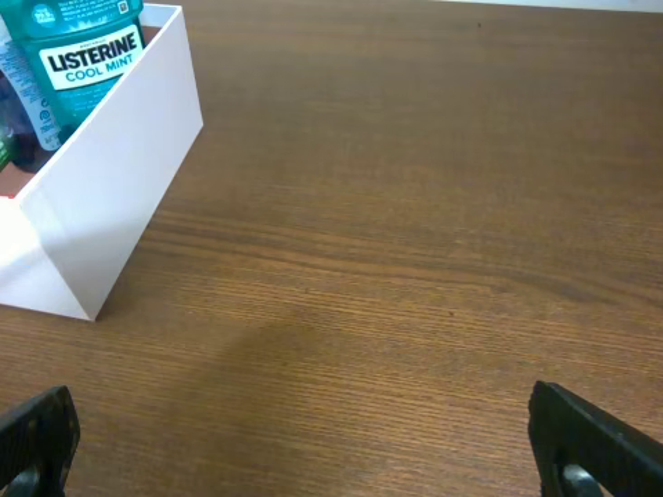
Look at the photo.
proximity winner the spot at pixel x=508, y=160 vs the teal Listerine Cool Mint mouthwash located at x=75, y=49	The teal Listerine Cool Mint mouthwash located at x=75, y=49.
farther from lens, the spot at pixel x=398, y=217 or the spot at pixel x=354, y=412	The spot at pixel x=398, y=217.
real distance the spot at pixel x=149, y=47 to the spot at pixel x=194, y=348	7 inches.
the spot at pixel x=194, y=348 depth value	9 inches.
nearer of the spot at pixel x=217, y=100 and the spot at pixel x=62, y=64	The spot at pixel x=62, y=64.
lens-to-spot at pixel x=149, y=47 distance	10 inches.
